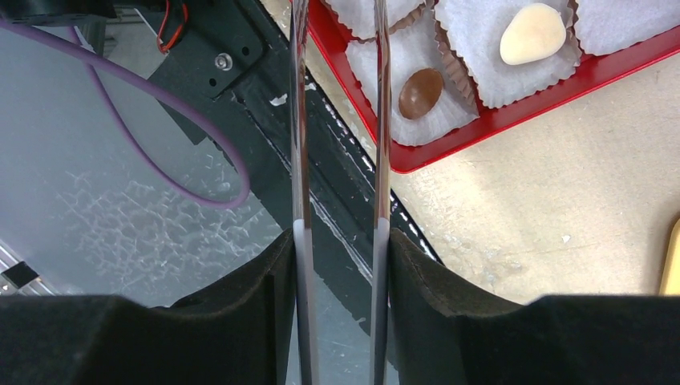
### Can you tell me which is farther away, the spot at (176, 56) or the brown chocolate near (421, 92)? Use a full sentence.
Between the brown chocolate near (421, 92) and the spot at (176, 56), the one that lies farther from the camera is the spot at (176, 56).

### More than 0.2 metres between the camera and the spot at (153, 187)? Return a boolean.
true

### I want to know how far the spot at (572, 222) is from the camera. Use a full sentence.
The depth of the spot at (572, 222) is 26.4 centimetres.

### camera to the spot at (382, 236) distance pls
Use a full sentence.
In this image, the depth of the spot at (382, 236) is roughly 13.1 centimetres.

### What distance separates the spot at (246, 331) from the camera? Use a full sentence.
The spot at (246, 331) is at a depth of 6.6 centimetres.

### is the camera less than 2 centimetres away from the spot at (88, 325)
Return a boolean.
false

